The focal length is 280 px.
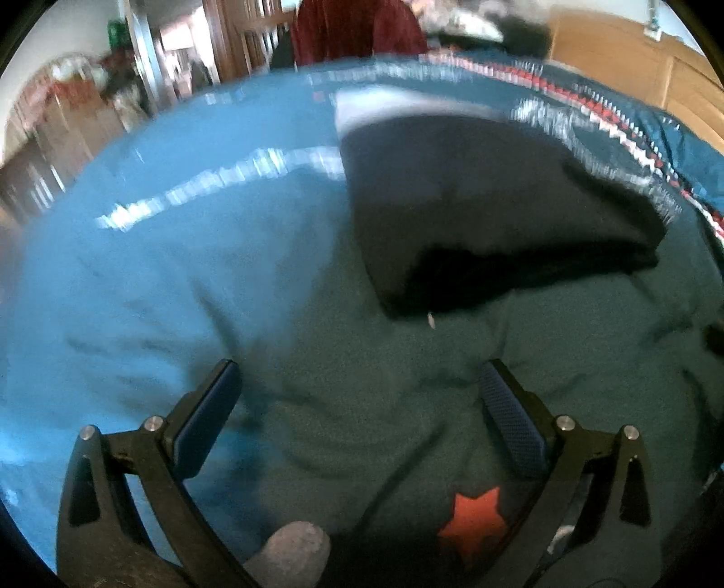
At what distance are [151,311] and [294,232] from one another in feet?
0.35

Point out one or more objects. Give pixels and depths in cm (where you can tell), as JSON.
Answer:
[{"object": "dark green garment", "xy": [407, 407], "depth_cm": 11.3}, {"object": "wooden headboard", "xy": [634, 59]}, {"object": "dark red cloth", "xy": [357, 27]}, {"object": "blue bed cover", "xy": [158, 271], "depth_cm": 16.0}, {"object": "red-orange star", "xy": [473, 519]}, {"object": "folded black garment", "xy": [475, 203], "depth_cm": 13.9}]

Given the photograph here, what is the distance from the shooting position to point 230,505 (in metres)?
0.08

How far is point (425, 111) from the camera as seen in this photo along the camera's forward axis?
0.23 metres

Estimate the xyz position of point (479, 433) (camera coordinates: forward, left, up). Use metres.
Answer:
(0.100, -0.053, -0.062)

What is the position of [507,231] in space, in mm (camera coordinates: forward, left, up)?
(122, -75, 29)

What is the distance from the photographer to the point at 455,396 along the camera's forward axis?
0.11 meters

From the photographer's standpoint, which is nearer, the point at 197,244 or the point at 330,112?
the point at 197,244

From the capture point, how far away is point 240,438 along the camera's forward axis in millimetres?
104

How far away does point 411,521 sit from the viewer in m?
0.08

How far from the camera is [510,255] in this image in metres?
0.12

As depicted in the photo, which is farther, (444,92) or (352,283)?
(444,92)

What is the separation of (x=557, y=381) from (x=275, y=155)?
0.30 metres

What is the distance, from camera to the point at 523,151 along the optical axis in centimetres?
18.8

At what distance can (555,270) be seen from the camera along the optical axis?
5.25 inches

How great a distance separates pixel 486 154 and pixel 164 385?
0.26 meters

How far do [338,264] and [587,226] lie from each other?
161mm

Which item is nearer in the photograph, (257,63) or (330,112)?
(330,112)
